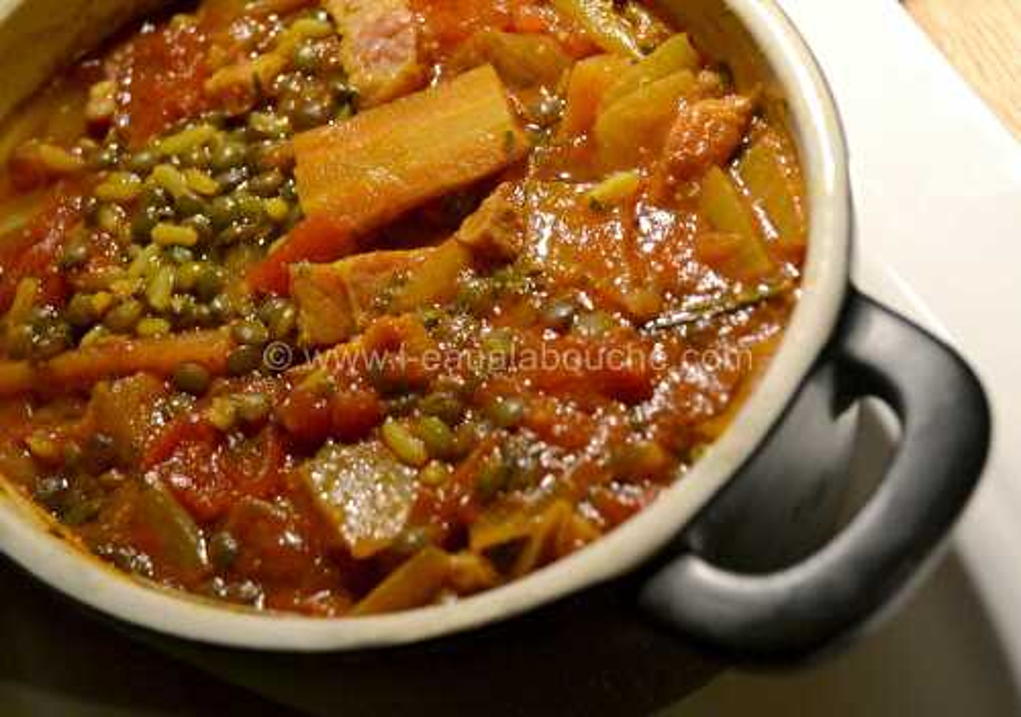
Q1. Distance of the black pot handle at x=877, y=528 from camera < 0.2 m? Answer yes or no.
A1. No.

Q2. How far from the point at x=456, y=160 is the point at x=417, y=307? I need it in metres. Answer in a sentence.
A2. The vector from the point at x=417, y=307 to the point at x=456, y=160 has a length of 0.029 m.

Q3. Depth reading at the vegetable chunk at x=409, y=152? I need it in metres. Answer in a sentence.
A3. From the viewpoint of this photo, the vegetable chunk at x=409, y=152 is 0.364 m away.

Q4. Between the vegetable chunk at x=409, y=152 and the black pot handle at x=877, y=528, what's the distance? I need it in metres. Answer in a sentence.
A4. The 3D distance between the vegetable chunk at x=409, y=152 and the black pot handle at x=877, y=528 comes to 0.120 m.

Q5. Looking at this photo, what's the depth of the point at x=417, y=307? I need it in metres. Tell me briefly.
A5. The point at x=417, y=307 sits 0.352 m from the camera.

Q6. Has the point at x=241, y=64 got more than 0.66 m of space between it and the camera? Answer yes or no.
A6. No.

